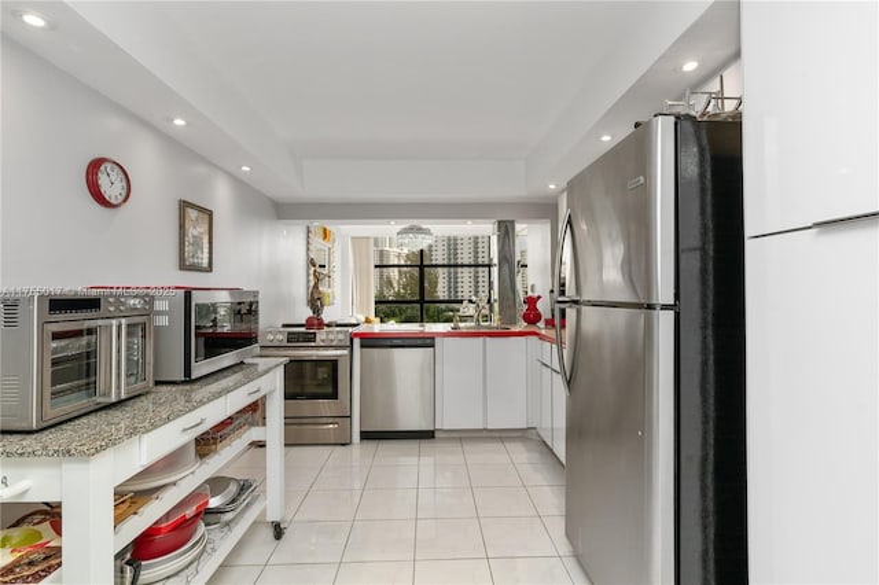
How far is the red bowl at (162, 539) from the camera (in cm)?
156.9
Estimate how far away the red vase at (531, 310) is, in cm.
466.8
